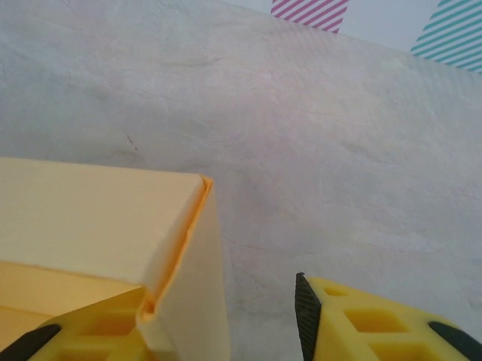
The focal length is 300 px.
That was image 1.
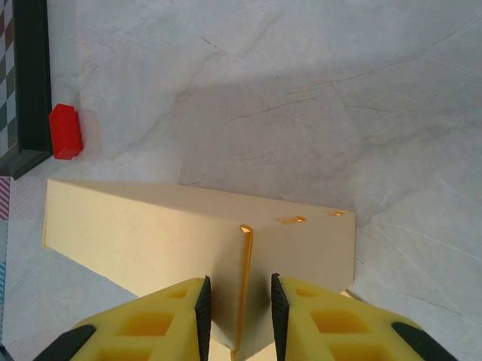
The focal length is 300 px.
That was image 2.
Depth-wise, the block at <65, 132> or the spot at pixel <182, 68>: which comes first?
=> the spot at pixel <182, 68>
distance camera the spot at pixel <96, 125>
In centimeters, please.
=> 35.3 centimeters
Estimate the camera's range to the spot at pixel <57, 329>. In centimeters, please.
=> 40.4 centimeters
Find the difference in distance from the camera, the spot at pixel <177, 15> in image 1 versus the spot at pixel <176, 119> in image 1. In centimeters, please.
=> 9.8 centimeters
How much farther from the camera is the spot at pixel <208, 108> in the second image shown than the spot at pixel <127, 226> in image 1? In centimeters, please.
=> 17.3 centimeters
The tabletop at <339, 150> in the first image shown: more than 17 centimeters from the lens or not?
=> yes
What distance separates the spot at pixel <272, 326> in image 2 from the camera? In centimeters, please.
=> 9.8 centimeters
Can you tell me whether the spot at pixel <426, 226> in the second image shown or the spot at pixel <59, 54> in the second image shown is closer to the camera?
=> the spot at pixel <426, 226> in the second image shown
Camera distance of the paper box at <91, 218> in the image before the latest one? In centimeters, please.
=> 6.6 centimeters
